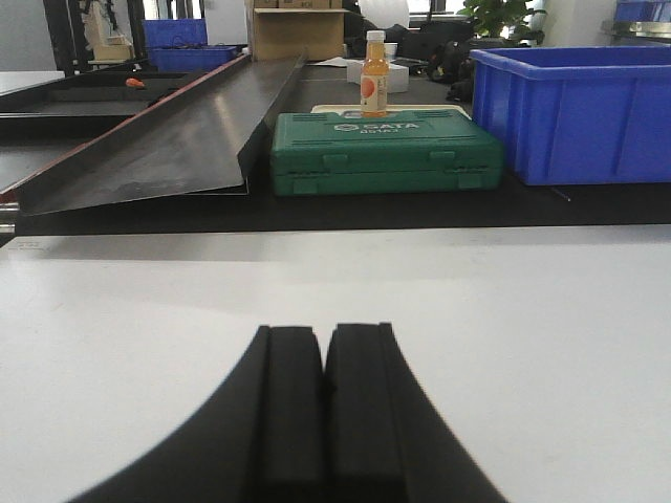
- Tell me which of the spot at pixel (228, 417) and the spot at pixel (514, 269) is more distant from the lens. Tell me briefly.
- The more distant is the spot at pixel (514, 269).
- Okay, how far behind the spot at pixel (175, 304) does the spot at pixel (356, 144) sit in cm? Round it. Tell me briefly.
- Around 17cm, I think.
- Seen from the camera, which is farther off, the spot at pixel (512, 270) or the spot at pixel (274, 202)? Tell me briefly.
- The spot at pixel (274, 202) is more distant.
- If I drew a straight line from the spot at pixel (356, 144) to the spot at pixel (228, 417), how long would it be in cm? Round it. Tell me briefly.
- Approximately 68cm.
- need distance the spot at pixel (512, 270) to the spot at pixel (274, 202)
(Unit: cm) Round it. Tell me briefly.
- Best guess: 34cm.
